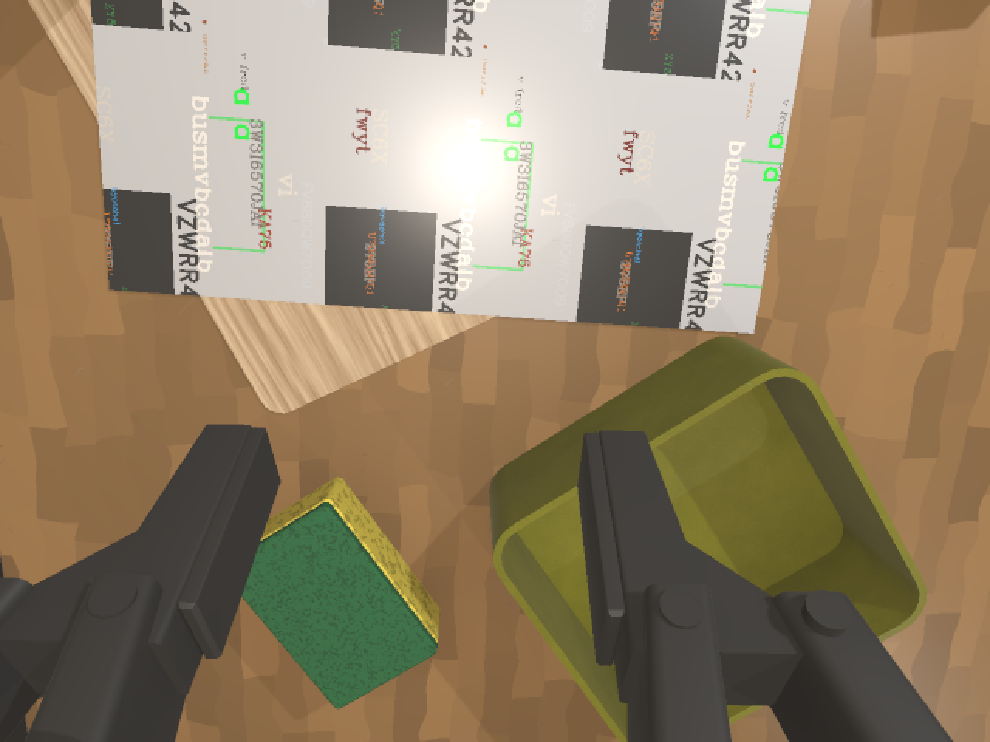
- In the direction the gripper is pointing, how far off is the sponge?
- 10.6 centimeters
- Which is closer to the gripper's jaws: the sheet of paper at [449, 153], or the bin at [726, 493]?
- The sheet of paper
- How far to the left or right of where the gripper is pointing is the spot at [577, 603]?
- Right by 5.1 centimeters
